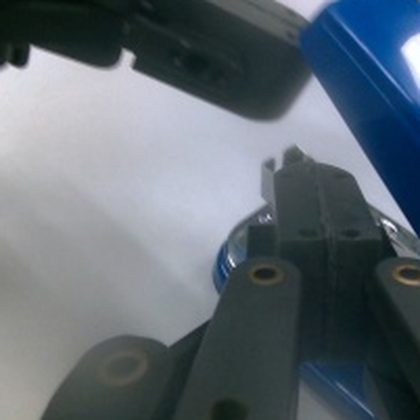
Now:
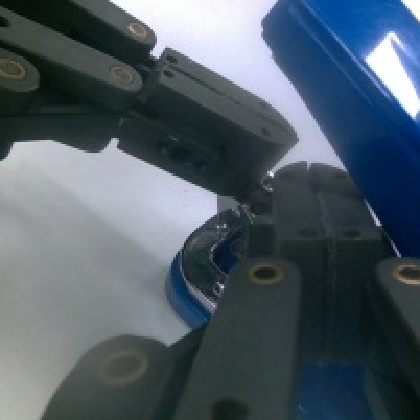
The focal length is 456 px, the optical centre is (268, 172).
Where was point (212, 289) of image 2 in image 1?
hidden
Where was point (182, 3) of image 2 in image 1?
hidden
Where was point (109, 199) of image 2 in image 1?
[160, 195]
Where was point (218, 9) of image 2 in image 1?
hidden
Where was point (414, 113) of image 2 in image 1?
out of view
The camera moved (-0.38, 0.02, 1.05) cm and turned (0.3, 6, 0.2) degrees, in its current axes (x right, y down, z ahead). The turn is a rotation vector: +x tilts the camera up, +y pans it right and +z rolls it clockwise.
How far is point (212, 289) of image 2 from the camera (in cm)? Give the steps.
Same point in image 1: hidden, so can't triangulate
Depth by eye ≈ 12.3 cm
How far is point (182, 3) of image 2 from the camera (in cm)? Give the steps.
Same point in image 1: hidden, so can't triangulate
Depth by eye ≈ 29.1 cm
